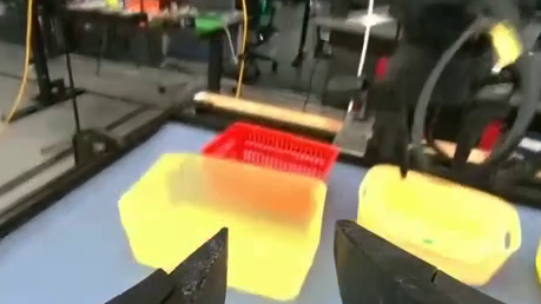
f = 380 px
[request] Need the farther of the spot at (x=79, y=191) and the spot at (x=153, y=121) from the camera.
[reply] The spot at (x=153, y=121) is farther.
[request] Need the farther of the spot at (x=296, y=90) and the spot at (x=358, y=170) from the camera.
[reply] The spot at (x=296, y=90) is farther.
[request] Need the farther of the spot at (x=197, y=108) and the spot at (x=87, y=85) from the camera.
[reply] The spot at (x=87, y=85) is farther.
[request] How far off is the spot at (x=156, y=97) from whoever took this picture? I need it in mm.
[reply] It's roughly 3056 mm from the lens.
